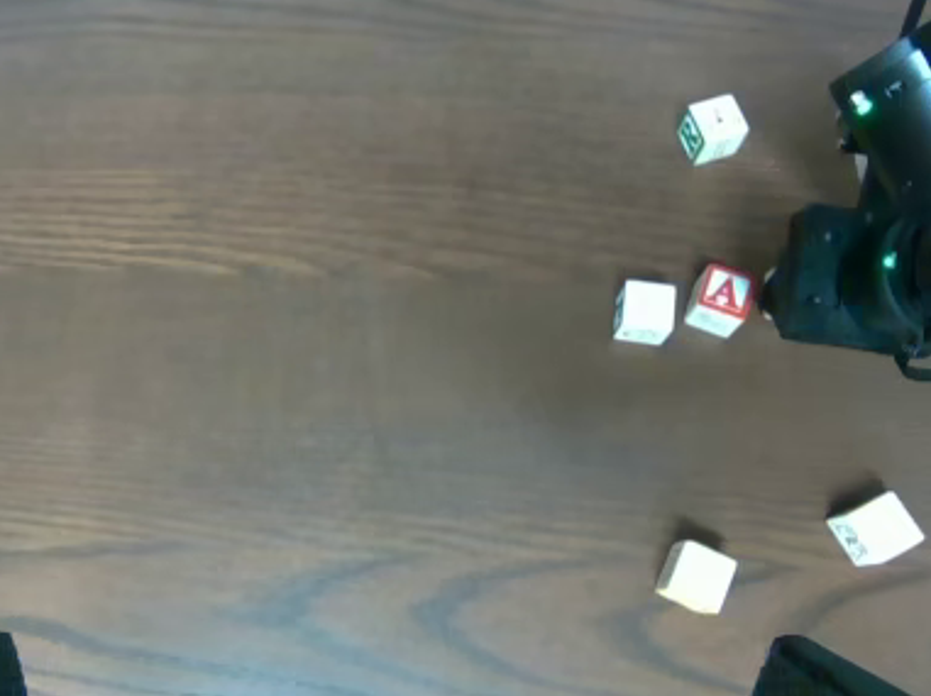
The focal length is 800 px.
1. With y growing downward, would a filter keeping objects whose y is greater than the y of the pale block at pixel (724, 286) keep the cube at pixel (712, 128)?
no
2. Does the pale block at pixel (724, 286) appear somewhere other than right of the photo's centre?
no
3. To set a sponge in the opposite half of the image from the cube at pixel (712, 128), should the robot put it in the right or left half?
left
